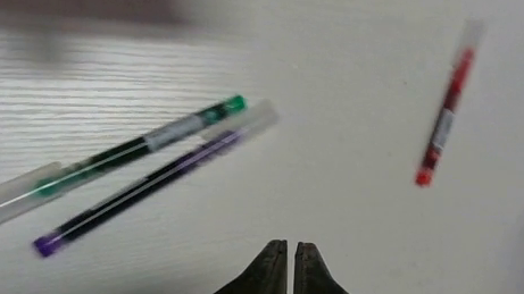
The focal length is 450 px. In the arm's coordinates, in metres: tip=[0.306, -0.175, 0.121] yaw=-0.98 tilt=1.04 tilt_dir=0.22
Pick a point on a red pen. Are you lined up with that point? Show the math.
Red pen: at (473, 30)
Going straight down, the gripper lands at: (192, 240)
Error right in the picture ≈ 0.218 m
Error up in the picture ≈ 0.163 m
Picture right, in the arm's axes = (cos(yaw), sin(yaw)) = (cos(-0.98), sin(-0.98)) = (0.557, -0.830)
Picture up, in the arm's axes = (-sin(yaw), cos(yaw)) = (0.830, 0.557)
Move = error right × picture right + error up × picture up = 0.218 × (0.557, -0.830) + 0.163 × (0.830, 0.557) = (0.257, -0.090) m
Goal = tip + move = (0.306, -0.175) + (0.257, -0.090) = (0.563, -0.265) m
Length of the move = √(0.257² + (-0.090)²) = 0.272 m
Lined up (within 0.02 m)? 0.272 ≥ 0.02, so no
